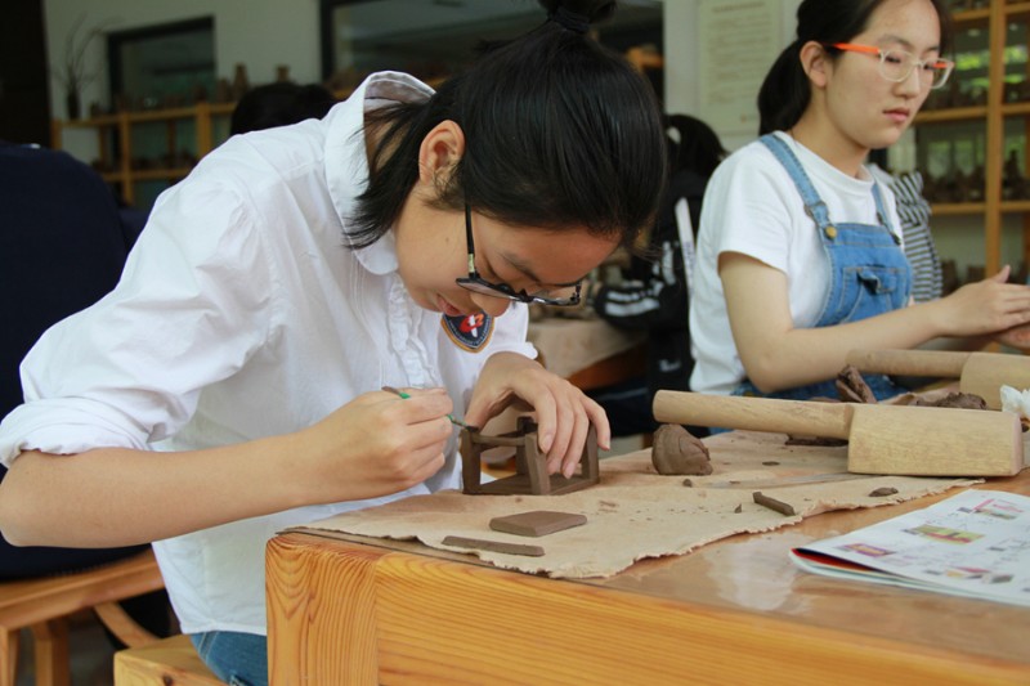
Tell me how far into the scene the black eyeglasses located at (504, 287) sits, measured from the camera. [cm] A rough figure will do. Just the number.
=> 150
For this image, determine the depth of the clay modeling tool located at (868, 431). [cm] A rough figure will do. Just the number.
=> 154
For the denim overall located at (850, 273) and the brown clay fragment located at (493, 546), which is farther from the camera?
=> denim overall
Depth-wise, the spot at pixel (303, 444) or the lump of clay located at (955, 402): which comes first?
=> spot at pixel (303, 444)
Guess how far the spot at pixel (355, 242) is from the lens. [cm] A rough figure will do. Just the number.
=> 160
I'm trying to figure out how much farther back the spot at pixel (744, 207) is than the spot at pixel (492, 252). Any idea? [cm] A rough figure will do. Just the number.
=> 70
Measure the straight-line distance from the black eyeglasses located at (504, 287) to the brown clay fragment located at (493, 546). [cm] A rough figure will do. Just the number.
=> 31
